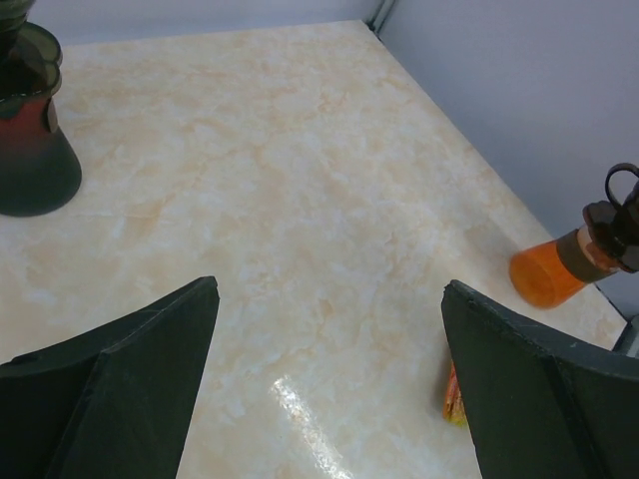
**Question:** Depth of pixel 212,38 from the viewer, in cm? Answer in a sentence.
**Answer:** Pixel 212,38 is at a depth of 56.0cm.

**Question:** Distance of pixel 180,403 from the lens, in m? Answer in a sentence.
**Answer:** Pixel 180,403 has a depth from the camera of 0.114m.

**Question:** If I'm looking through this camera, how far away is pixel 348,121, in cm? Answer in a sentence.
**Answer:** The range from the camera to pixel 348,121 is 58.4cm.

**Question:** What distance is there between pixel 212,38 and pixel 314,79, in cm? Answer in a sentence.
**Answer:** Pixel 212,38 and pixel 314,79 are 15.8cm apart.

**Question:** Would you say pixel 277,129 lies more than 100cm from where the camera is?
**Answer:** No

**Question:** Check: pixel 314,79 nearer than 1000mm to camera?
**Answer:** Yes

